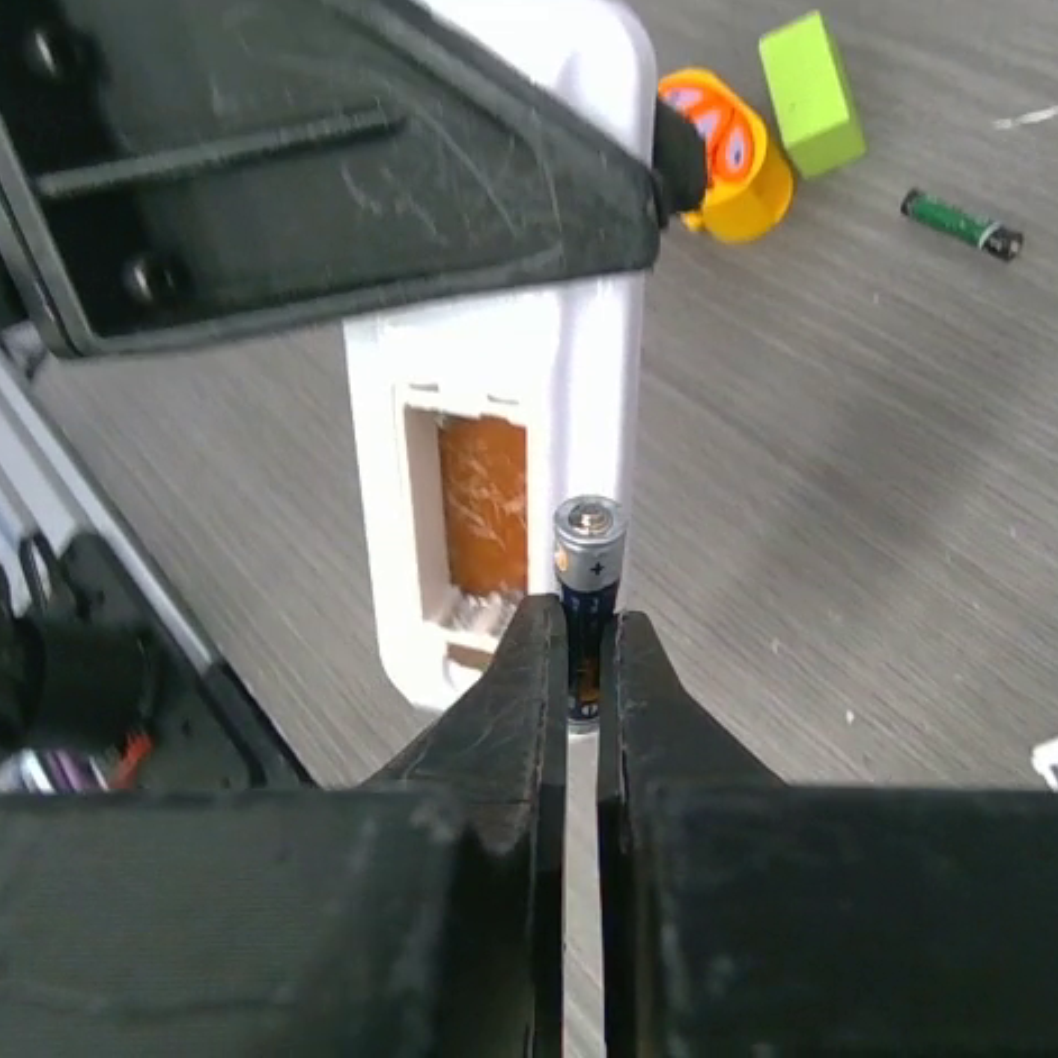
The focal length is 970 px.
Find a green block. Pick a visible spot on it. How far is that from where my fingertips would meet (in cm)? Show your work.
Where the fingertips would meet: at (589, 632), depth: about 14.9 cm
Green block: at (812, 102), depth: about 34.8 cm
Forward = object depth - fingertip depth = 34.8 - 14.9 = 19.9 cm
Right of the fingertips: about 7.6 cm
Down from the fingertips: about -16.8 cm
Distance = sqrt(forward^2 + right^2 + down^2) = sqrt(19.9^2 + 7.6^2 + (-16.8)^2) = 27.1 cm
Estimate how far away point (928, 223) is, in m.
0.338
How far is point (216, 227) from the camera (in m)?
0.136
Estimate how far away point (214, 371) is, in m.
0.512
